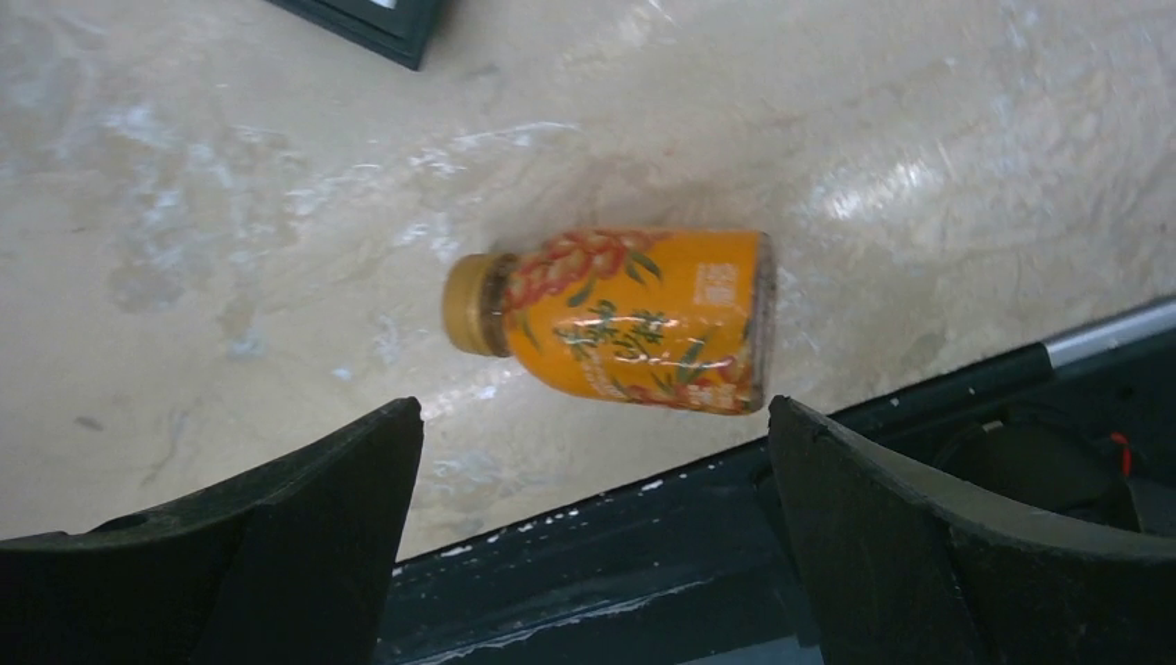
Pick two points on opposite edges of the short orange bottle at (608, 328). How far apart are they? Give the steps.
Physical span ~ 5.8 cm
Edges: (607, 401), (611, 229)
Apparent span = sqrt((611 - 607)**2 + (401 - 229)**2) = 172 px
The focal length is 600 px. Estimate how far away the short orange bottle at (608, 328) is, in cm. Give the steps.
Depth = focal length * physical span / apparent span = 600 * 5.8 / 172 = 20.2 cm
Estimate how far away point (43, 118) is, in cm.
24.7
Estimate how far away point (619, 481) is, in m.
0.291
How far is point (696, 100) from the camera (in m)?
0.220
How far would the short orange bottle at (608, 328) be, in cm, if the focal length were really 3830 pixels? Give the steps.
Depth = focal length * physical span / apparent span = 3830 * 5.8 / 172 = 129.2 cm
